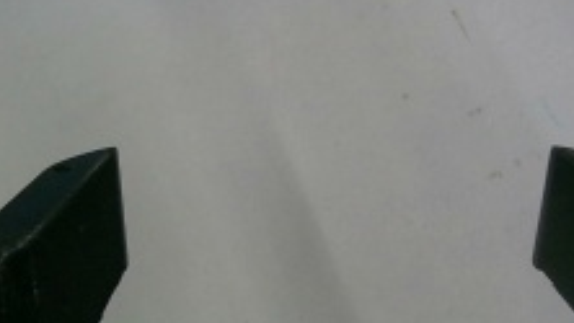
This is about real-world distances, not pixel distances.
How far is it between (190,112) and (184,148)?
16mm

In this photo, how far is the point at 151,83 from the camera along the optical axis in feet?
0.776

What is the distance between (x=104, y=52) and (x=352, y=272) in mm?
139

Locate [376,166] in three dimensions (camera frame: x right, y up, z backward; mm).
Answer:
(36, -2, -227)

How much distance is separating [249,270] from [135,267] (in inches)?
1.75

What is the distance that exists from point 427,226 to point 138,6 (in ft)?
0.506

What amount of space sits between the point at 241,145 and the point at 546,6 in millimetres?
145

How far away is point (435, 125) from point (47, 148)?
16.0 centimetres

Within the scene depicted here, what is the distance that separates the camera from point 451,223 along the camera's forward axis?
22.2cm

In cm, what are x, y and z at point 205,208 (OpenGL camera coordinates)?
(-3.3, -1.8, -22.4)

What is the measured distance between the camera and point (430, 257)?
21.9cm

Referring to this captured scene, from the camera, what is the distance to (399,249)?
0.721 feet

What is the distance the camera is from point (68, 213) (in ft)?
0.263

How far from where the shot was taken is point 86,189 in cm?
8.6

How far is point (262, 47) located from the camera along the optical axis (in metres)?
0.240

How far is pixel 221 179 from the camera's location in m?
0.227

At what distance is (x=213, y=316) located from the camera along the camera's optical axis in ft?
0.705

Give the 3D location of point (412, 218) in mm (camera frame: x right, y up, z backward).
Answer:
(49, -22, -222)
